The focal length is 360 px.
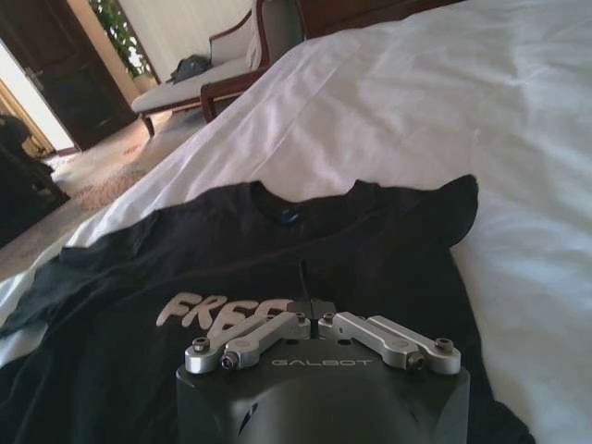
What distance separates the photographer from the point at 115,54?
4.62 meters

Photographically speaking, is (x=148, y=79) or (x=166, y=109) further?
(x=148, y=79)

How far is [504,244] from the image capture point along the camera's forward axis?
0.33 metres

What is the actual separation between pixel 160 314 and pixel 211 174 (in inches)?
13.02

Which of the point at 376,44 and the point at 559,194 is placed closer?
the point at 559,194

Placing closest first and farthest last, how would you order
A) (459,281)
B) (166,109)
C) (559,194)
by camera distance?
(459,281)
(559,194)
(166,109)

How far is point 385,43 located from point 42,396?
1.04m

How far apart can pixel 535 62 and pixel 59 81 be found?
4.73 m

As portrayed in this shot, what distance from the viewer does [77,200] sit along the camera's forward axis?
2.88 meters

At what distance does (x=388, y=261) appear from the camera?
1.119 ft

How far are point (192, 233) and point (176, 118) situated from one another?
3.93 meters

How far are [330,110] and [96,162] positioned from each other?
3.67m

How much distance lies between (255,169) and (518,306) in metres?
0.42

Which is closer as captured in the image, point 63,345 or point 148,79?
point 63,345

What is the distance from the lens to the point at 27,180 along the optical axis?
9.418ft

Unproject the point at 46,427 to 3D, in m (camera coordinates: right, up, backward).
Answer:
(-0.211, -0.174, -0.309)

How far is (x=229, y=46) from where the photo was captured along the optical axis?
3.46m

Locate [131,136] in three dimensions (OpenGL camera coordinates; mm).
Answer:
(-1823, 1018, -4100)

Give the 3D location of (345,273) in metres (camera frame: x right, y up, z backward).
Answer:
(0.052, -0.046, -0.349)

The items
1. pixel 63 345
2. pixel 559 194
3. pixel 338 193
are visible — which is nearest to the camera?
pixel 559 194

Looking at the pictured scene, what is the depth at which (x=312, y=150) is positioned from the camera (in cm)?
59.0

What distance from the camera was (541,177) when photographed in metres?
0.37

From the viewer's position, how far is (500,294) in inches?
11.50
